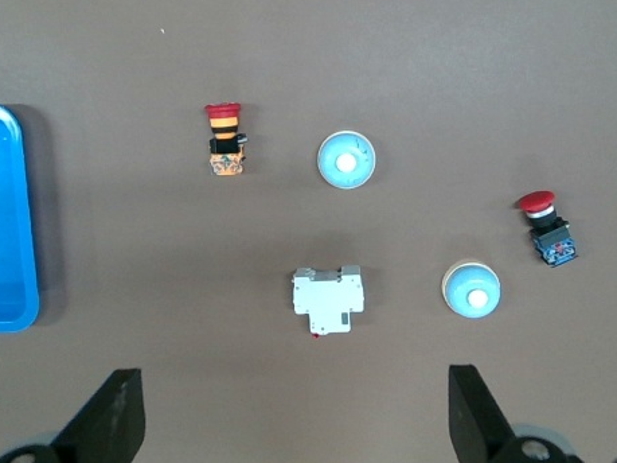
Quick one: is the pale blue round bell located at (x=346, y=156) under 3cm wide?
[1] No [2] Yes
Answer: [1] No
